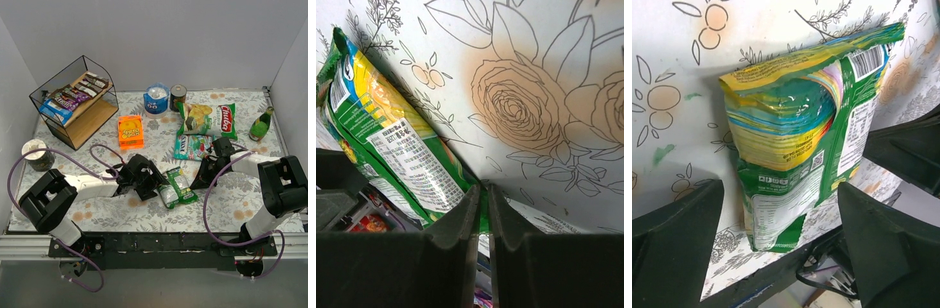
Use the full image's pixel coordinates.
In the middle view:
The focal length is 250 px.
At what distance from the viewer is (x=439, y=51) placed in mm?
94

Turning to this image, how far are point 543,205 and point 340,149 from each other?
0.366 m

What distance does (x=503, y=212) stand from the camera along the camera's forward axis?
98 millimetres

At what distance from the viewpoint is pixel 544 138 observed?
0.298 feet

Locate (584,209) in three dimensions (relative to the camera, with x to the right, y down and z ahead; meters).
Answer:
(0.050, 0.024, 0.106)

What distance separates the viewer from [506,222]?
87 millimetres

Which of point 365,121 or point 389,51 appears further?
point 365,121

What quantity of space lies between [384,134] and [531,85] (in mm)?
89

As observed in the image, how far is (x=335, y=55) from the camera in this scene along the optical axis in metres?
0.126

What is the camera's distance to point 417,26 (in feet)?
0.300

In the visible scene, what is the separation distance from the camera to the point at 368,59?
13.3 cm

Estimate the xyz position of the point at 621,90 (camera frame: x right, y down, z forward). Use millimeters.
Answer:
(38, -16, 60)

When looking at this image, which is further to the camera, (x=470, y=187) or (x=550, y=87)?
(x=470, y=187)

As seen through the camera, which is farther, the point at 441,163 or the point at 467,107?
the point at 441,163

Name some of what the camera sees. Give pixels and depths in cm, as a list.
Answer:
- bag (390, 134): 13.5 cm

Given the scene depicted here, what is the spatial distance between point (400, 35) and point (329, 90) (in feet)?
0.245

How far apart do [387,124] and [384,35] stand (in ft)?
0.138

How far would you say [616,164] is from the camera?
3.06 inches
